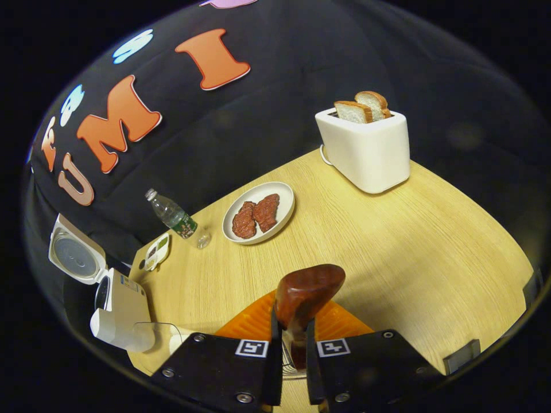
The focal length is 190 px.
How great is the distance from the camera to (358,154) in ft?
0.87

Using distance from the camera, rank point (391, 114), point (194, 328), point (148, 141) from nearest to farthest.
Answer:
point (391, 114) → point (194, 328) → point (148, 141)

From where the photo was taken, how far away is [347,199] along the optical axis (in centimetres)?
35.3

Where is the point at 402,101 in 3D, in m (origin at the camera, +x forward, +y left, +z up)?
(0.470, -0.473, 0.467)

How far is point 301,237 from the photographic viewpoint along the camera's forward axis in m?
0.34

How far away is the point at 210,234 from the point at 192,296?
0.21 m

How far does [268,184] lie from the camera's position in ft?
1.59

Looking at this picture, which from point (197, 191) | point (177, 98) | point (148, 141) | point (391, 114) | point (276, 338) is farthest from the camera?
point (197, 191)

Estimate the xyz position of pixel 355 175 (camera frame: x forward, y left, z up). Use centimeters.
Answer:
(32.0, -15.0, 6.8)

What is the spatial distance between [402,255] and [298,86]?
1.892 feet

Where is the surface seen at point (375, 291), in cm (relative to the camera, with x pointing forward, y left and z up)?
(20.0, -13.5, -13.2)

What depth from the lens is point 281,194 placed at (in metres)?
0.46

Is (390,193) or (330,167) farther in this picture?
(330,167)

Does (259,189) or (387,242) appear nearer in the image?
(387,242)

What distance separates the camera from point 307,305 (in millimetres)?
79

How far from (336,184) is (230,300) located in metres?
0.36

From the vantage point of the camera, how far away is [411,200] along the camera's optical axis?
271 millimetres

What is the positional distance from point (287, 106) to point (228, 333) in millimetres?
612

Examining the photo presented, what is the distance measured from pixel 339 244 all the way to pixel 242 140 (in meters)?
0.46

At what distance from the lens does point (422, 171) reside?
29.7 cm

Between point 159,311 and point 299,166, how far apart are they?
2.119 feet

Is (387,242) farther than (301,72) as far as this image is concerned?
No

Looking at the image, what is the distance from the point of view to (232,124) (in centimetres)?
51.0
